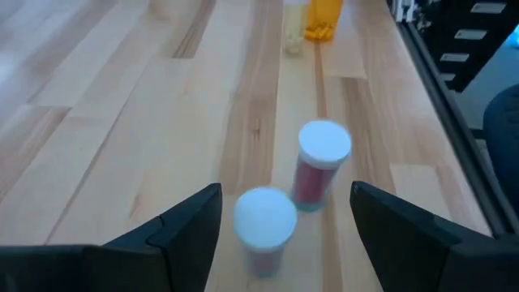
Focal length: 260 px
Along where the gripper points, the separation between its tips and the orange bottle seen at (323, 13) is 210 mm.
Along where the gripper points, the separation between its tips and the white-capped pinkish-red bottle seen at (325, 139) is 27 mm.
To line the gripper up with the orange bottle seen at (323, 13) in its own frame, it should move 53 mm to the right and 95 mm up.
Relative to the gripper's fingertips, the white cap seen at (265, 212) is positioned 9 mm to the left, 4 mm down and 7 mm back.
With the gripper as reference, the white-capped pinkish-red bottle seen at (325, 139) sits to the right.
